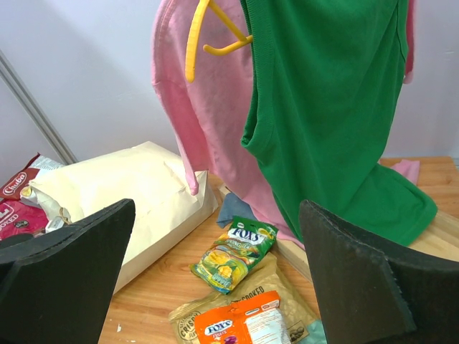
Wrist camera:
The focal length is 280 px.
Question: From the camera's view, which side of the orange packet at column 252, row 320, left or right, is farther from the gripper? Answer in JSON.
Answer: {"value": "right"}

Question: Would moving the gripper right in the camera's view bring it closer to the tan packet at column 265, row 279? Answer in JSON.
Answer: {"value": "yes"}

